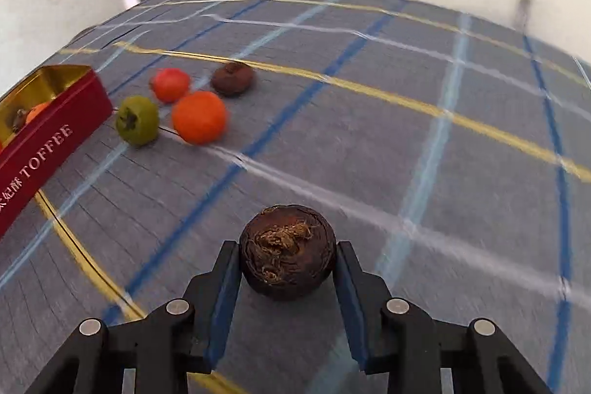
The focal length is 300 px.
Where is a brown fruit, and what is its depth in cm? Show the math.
Pixel: (286, 254)
Edge pixels: (240, 254), (335, 250)
Apparent span = sqrt((335 - 240)**2 + (254 - 250)**2) = 95 px
True span ~ 3.5 cm
Depth = focal length * true span / apparent span = 300 * 3.5 / 95 = 11.1 cm
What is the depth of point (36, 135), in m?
0.182
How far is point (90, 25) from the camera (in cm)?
139.1
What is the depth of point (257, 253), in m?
0.105
